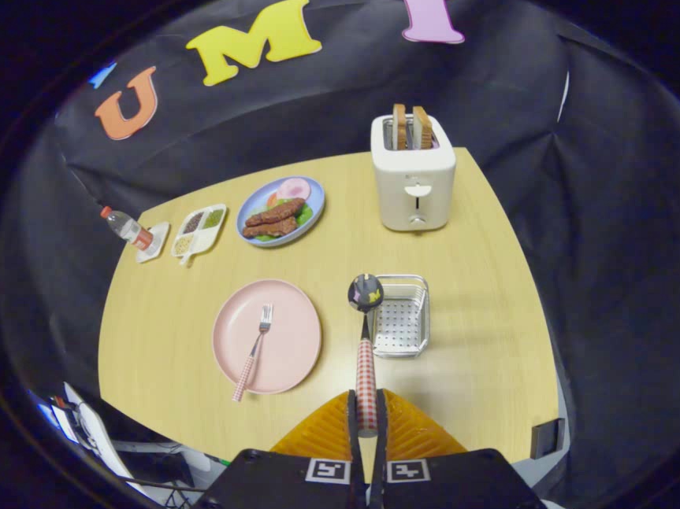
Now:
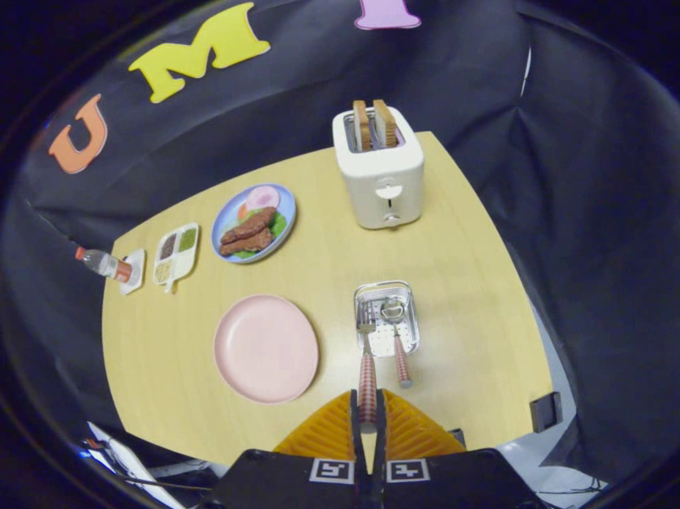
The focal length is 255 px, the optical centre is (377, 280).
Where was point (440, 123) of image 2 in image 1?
[476, 142]
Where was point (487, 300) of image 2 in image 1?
[502, 315]
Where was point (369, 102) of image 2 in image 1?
[409, 108]
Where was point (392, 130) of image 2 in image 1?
[427, 134]
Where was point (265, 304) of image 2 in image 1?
[275, 289]
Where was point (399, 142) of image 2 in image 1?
[433, 145]
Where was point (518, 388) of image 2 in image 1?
[522, 408]
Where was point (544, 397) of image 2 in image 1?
[547, 423]
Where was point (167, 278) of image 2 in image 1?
[185, 251]
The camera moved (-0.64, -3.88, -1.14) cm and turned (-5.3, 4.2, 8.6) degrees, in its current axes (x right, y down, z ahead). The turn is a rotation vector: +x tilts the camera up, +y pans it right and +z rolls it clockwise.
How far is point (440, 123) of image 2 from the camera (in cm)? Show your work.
Same point in image 1: (476, 142)
Lens distortion: too large to triangulate
Depth ≈ 64.9 cm
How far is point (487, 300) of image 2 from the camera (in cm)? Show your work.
Same point in image 1: (502, 315)
Lens distortion: too large to triangulate
Depth ≈ 39.5 cm
